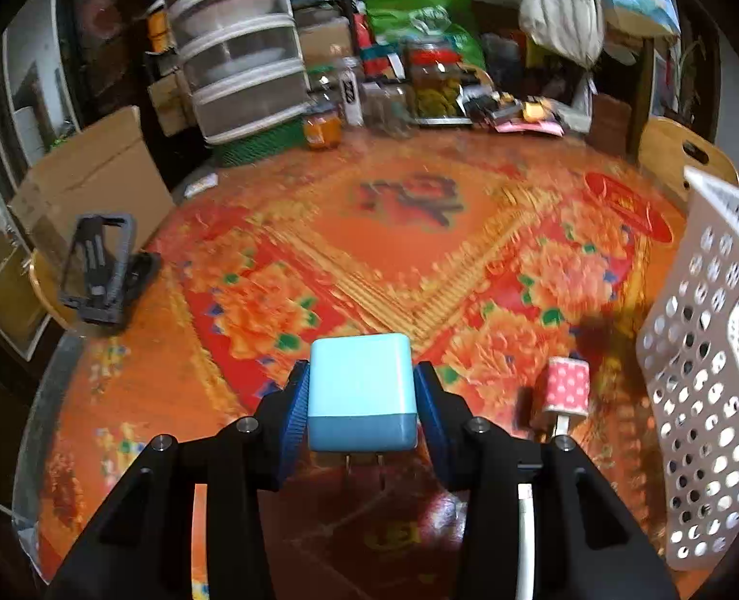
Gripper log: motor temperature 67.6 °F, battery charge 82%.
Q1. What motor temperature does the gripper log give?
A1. The log gives a motor temperature of 67.6 °F.

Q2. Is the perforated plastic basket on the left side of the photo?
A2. No, the perforated basket is on the right side.

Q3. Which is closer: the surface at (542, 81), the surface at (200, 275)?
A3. surface at (200, 275)

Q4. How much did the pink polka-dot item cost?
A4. Can't tell the price from a photo.

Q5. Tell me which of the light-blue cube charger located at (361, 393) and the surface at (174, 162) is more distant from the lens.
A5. surface at (174, 162)

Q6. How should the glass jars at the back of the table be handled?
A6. Gently and upright, without knocking them.

